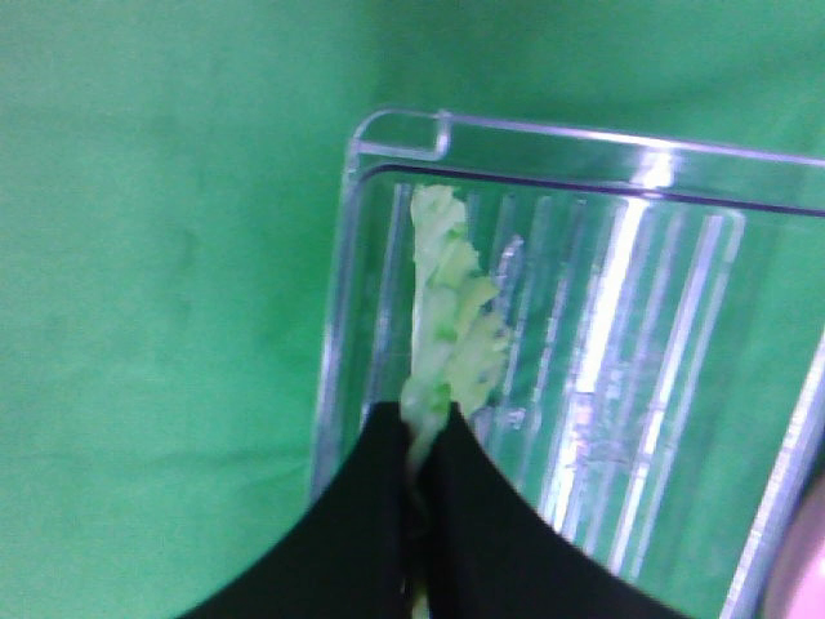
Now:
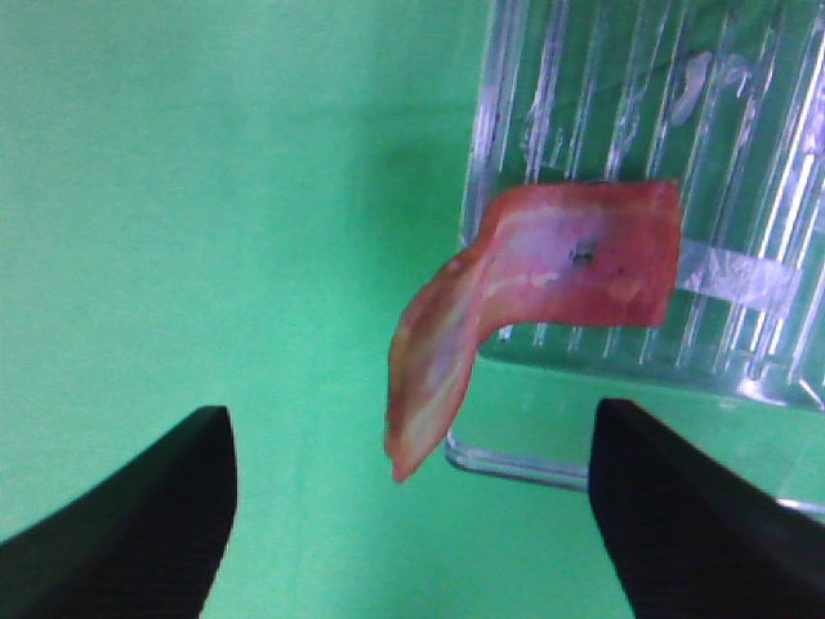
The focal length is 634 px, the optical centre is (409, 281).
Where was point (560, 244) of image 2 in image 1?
hidden
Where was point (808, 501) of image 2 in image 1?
out of view
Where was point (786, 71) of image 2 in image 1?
[550, 415]
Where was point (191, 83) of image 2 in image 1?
[34, 440]
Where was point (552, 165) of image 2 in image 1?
hidden
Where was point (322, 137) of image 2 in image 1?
[168, 477]
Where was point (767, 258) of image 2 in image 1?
hidden
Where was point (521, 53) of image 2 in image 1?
[345, 408]
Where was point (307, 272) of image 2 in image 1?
[157, 588]
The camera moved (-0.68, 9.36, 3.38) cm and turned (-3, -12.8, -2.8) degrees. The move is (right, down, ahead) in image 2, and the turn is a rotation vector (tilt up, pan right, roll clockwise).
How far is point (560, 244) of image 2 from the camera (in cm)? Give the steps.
In image 1: hidden, so can't triangulate
Depth by eye ≈ 18.9 cm
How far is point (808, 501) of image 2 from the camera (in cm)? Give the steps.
In image 1: out of view, so can't triangulate
Depth by eye ≈ 21.2 cm
